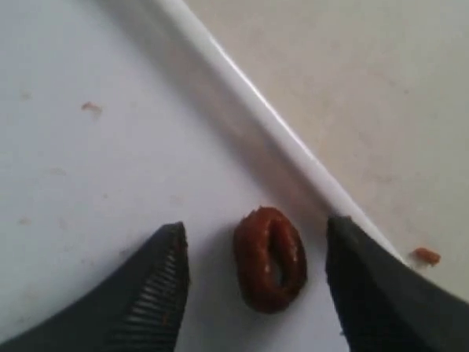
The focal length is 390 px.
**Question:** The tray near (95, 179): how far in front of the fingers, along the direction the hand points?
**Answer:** 1.1cm

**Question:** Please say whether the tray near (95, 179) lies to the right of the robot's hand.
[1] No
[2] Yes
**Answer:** [1] No

